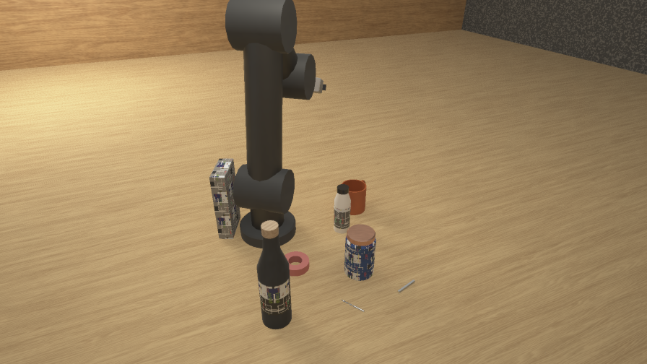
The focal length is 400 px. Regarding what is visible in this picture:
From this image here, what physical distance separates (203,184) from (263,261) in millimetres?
627

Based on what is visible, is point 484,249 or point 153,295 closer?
point 153,295

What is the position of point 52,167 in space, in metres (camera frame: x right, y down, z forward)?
(-0.921, -0.050, 1.364)

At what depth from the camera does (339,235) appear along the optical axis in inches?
41.13

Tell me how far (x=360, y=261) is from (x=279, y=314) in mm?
209

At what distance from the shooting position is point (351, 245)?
2.816 ft

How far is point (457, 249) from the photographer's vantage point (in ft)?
3.276

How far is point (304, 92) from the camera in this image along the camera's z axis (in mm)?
956

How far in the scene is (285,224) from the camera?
1.026 metres

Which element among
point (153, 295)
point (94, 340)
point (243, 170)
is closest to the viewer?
point (94, 340)

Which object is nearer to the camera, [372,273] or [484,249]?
[372,273]

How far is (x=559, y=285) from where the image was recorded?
0.893 m

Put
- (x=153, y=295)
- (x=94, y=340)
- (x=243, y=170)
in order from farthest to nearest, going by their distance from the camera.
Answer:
(x=243, y=170) > (x=153, y=295) > (x=94, y=340)

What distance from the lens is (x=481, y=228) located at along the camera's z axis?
107.3 centimetres

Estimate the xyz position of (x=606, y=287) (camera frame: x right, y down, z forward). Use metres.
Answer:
(0.628, 0.233, 0.890)

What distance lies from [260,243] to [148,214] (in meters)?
0.366

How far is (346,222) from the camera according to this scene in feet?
3.402

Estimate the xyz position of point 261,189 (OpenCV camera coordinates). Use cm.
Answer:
(-14.4, 1.8, 93.5)

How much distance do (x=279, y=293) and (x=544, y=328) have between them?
20.70 inches

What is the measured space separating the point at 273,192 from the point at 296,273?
192mm

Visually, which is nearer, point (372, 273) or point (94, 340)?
point (94, 340)

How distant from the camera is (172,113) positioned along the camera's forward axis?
1.800 metres

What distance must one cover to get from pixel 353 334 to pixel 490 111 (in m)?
1.410
